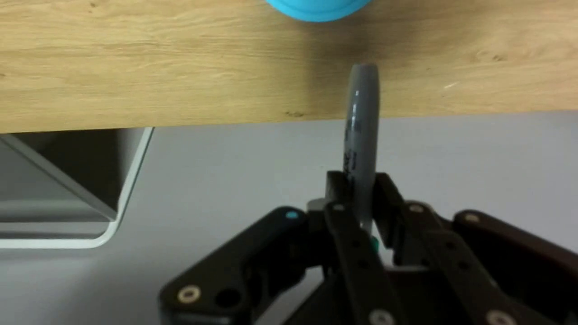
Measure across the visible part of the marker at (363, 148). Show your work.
Physical span ≈ 1.5 cm
Edge pixels: (344, 147), (376, 149)
Apparent span = sqrt((376 - 344)^2 + (149 - 147)^2) = 32 px
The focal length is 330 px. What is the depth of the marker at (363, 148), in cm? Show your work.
Depth = focal length * physical span / apparent span = 330 * 1.5 / 32 = 15.5 cm
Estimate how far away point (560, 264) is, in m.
0.095
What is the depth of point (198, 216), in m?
0.777
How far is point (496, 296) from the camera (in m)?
0.075
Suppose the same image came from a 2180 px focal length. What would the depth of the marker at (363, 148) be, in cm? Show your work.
Depth = focal length * physical span / apparent span = 2180 * 1.5 / 32 = 102.2 cm
